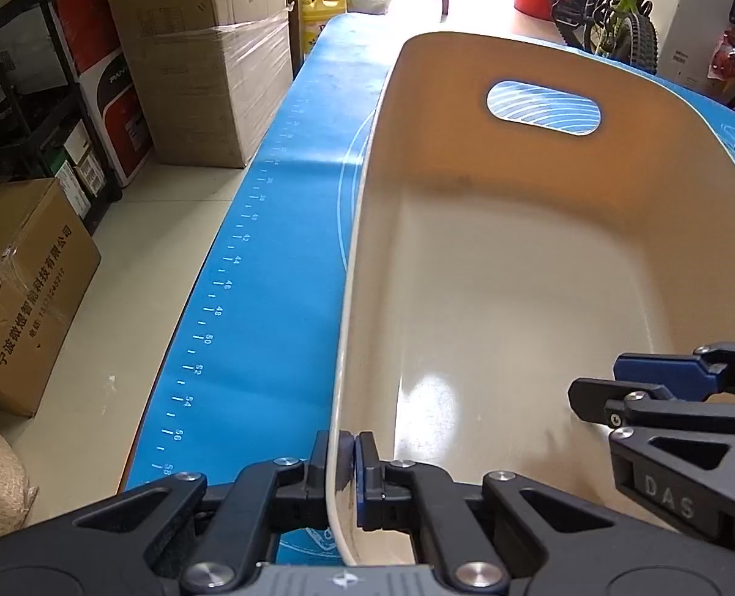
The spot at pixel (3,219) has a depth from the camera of 25.0 inches.
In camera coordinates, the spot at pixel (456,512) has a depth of 3.0 inches.
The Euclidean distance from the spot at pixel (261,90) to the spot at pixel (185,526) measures 43.4 inches.
